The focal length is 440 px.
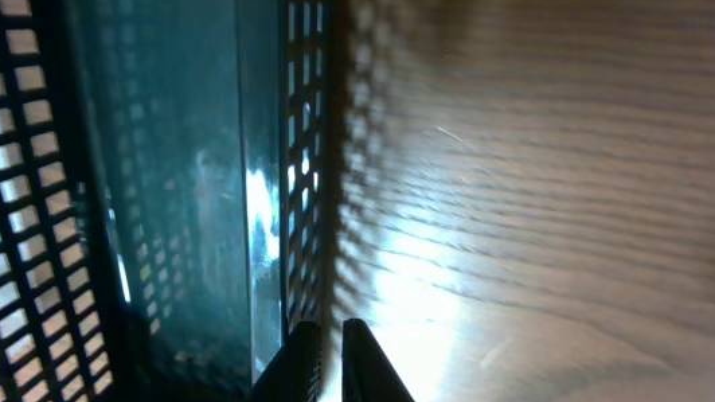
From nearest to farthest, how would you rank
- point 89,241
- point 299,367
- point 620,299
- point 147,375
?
point 299,367
point 620,299
point 89,241
point 147,375

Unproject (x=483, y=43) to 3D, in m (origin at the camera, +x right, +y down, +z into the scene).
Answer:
(0.039, -0.049, 0.136)

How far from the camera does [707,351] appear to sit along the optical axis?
0.162m

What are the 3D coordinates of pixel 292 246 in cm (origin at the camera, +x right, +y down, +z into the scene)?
(-2.2, 1.5, 14.6)

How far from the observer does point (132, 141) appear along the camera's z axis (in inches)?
7.16

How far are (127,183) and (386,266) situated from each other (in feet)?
0.399

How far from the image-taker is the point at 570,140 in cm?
14.3

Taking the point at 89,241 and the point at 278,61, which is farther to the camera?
the point at 89,241

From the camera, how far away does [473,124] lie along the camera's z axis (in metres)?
0.147

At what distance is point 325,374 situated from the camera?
0.207 m

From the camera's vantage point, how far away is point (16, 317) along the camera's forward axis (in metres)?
0.171

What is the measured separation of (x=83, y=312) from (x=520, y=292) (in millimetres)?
197

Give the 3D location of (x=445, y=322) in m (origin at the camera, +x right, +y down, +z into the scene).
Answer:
(0.035, 0.049, 0.180)

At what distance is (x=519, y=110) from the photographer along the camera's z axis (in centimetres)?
14.2

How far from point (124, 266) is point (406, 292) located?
139 millimetres

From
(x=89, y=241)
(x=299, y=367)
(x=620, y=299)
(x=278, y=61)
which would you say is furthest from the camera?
(x=89, y=241)

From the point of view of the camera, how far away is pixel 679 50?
0.127 m

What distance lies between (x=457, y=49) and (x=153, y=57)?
0.374 ft

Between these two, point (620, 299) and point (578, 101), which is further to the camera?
point (620, 299)

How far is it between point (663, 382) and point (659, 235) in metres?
0.062

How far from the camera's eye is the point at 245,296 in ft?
0.647

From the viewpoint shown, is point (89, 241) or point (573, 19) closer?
point (573, 19)

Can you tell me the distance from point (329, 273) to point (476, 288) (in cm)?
5.8
